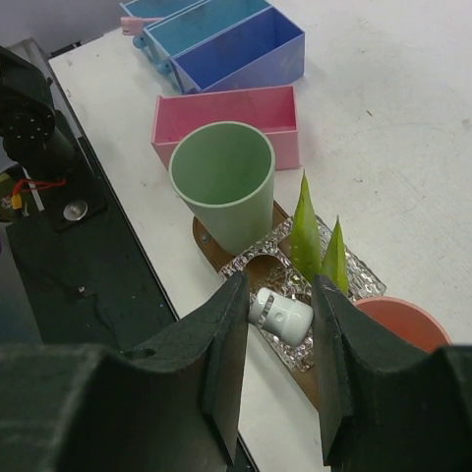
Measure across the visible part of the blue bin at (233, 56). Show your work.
Physical size ≈ 17.1 cm
Opposite edges: (174, 56), (304, 43)
Size in the image = √((304 - 174)² + (56 - 43)²) = 131 px
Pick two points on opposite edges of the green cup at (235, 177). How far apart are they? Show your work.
Physical size ≈ 8.3 cm
Opposite edges: (193, 211), (272, 148)
Size in the image = √((272 - 193)² + (211 - 148)²) = 101 px
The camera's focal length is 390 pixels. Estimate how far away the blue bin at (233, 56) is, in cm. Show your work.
Distance = focal length · physical size / size in the image = 390 · 17.1 / 131 = 50.9 cm
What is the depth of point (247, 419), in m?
0.372
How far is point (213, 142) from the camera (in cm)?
34.7
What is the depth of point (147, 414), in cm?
4.7
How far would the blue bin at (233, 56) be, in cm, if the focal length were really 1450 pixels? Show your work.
Distance = focal length · physical size / size in the image = 1450 · 17.1 / 131 = 189.3 cm
